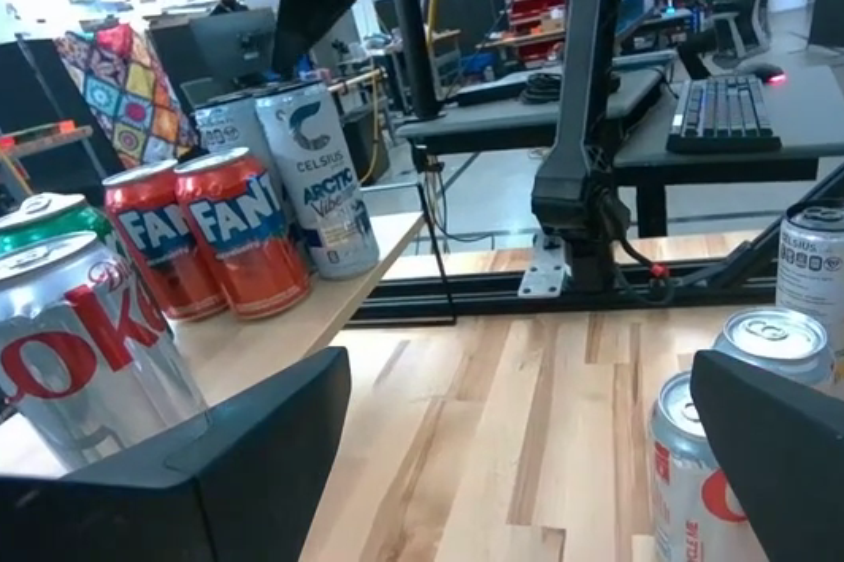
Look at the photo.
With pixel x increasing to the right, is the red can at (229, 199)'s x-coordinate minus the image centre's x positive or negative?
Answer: Negative.
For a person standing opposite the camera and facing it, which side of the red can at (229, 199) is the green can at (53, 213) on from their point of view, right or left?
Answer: Right.
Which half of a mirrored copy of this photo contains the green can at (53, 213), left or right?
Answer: Right.
